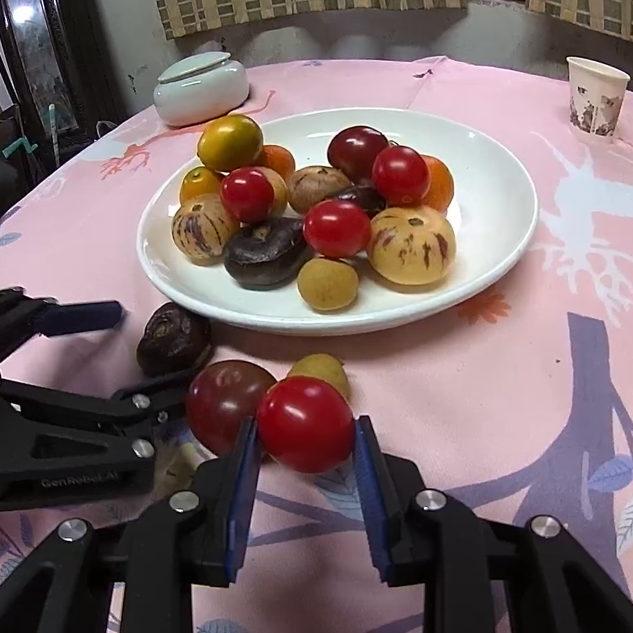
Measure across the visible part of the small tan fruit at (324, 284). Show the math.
Real size ≈ 2.8 cm
Endpoints: (298, 279), (357, 291)
Size in pixels = sqrt((357 - 298)^2 + (291 - 279)^2) = 60 px
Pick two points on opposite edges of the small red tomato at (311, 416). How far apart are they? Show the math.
Real size ≈ 2.7 cm
Endpoints: (284, 463), (330, 385)
Size in pixels = sqrt((330 - 284)^2 + (463 - 385)^2) = 91 px
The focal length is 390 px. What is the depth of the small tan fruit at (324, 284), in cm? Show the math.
Depth = focal length * real size / size in pixels = 390 * 2.8 / 60 = 18.2 cm
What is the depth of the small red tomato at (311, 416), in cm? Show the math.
Depth = focal length * real size / size in pixels = 390 * 2.7 / 91 = 11.6 cm
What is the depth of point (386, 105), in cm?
36.7
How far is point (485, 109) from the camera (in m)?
0.34
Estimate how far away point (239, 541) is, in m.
0.07
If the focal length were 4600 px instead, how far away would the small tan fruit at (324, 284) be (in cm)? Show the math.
Depth = focal length * real size / size in pixels = 4600 * 2.8 / 60 = 214.7 cm
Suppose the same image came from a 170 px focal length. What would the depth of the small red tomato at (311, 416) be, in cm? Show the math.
Depth = focal length * real size / size in pixels = 170 * 2.7 / 91 = 5.0 cm
